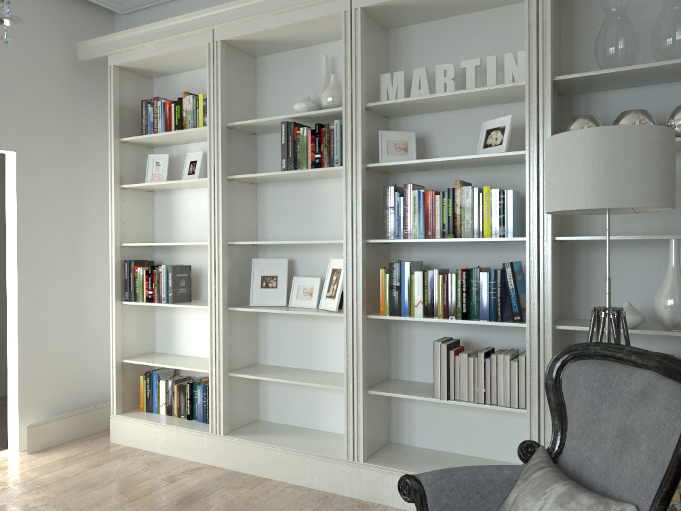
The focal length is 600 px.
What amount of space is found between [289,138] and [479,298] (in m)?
1.43

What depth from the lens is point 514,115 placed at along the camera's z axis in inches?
125

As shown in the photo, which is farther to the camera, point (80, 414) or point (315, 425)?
point (80, 414)

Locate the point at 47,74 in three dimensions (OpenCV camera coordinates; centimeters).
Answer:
(-205, -126, 420)

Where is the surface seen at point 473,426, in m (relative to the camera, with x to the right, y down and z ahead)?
(0.73, 0.94, 3.31)

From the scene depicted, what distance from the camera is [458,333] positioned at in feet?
11.0

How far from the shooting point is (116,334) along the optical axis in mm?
4196

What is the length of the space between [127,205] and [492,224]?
2.65m

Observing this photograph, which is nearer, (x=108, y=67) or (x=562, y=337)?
(x=562, y=337)

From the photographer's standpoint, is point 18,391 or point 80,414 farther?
point 80,414

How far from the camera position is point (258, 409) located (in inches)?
159

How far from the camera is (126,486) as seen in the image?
3.43 m

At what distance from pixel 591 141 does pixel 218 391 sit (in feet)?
8.68

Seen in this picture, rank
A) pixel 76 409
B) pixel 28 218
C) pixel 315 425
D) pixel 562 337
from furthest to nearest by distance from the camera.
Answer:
pixel 76 409 > pixel 28 218 > pixel 315 425 > pixel 562 337

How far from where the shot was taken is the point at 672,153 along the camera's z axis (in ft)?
6.59

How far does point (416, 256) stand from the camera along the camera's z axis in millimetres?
3465

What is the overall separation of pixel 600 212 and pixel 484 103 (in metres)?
1.07

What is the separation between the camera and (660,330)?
8.49 ft

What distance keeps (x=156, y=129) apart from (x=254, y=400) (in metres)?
2.00

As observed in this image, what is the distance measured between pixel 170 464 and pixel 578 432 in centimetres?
270

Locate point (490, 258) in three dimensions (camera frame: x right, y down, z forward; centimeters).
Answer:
(81, 2, 325)

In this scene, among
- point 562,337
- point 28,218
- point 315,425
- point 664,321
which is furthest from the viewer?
point 28,218

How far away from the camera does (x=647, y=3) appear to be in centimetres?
286
